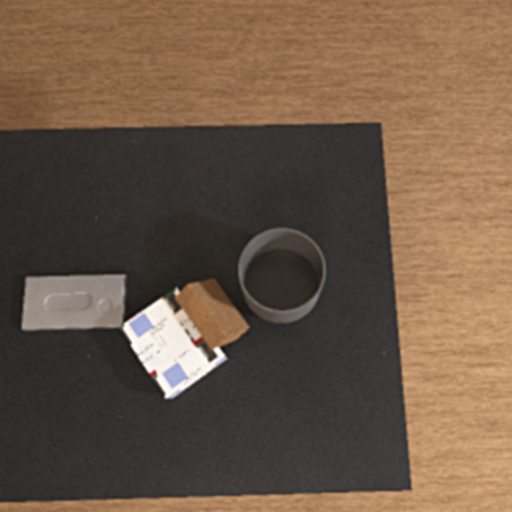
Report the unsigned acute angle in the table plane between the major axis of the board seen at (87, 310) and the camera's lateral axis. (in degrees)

1

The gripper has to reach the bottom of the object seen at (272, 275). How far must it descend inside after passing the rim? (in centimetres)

9.9

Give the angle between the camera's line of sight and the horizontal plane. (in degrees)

74

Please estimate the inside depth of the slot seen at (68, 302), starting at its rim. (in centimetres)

0.5

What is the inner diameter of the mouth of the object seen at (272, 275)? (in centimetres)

12.8

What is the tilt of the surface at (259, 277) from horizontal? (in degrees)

0

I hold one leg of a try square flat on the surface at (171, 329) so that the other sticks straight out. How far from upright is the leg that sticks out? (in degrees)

0

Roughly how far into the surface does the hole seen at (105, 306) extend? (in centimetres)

0.4

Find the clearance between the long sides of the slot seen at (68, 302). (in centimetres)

2.9

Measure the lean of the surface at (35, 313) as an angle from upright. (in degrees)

90

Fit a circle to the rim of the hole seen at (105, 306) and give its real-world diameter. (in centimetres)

2.6

